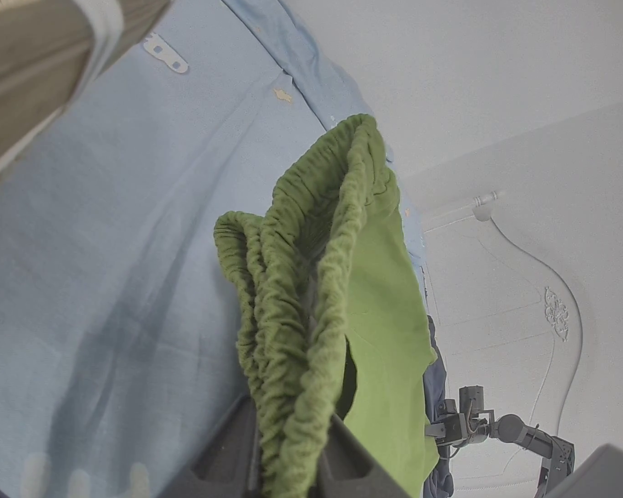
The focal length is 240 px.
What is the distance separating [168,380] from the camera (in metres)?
0.071

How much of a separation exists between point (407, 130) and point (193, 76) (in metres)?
1.628

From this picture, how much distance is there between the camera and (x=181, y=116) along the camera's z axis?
124mm

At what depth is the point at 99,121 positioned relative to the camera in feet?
0.250

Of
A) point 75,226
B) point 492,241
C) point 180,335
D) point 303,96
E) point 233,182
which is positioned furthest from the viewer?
point 492,241

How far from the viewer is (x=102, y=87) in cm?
8.0

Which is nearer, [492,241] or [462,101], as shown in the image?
[492,241]

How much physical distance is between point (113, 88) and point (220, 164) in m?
0.079

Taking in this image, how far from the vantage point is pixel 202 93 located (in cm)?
14.9

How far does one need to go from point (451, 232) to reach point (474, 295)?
0.381 m

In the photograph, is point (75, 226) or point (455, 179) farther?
point (455, 179)

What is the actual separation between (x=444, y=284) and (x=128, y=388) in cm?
123.6

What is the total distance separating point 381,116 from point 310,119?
1.267 metres

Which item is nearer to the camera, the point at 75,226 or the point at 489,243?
the point at 75,226

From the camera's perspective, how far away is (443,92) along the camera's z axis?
122.6 cm

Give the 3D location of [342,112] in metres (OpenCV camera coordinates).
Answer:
(0.068, -0.280, 0.455)

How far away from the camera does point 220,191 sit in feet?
0.441

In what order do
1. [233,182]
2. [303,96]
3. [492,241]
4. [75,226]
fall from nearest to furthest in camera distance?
[75,226] < [233,182] < [303,96] < [492,241]

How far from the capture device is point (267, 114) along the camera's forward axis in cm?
23.4

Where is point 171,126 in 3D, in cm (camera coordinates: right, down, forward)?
(-7.9, -7.4, 11.5)

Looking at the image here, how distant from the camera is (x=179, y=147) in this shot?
0.115m

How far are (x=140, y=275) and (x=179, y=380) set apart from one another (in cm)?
4.5

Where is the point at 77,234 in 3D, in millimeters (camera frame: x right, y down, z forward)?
(-81, -7, 58)
